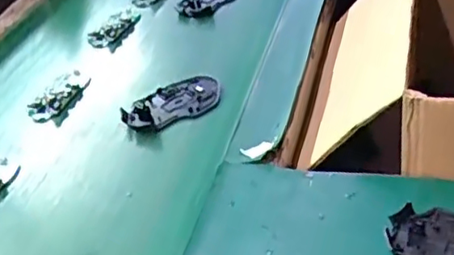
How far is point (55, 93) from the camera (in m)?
0.713
